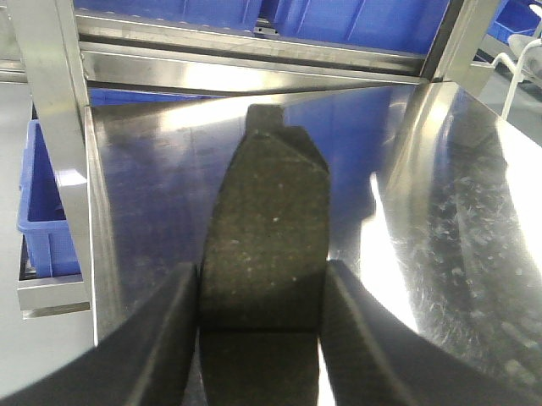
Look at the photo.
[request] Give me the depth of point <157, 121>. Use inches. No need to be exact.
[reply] I'd estimate 22 in.
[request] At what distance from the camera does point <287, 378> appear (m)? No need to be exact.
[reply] It's about 0.12 m away.
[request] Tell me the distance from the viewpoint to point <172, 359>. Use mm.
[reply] Around 82 mm.
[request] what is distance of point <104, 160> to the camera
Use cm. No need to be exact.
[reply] The depth is 48 cm.
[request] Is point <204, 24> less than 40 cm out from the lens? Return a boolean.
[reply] False
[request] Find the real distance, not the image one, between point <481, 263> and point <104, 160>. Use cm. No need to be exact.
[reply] They're about 42 cm apart.
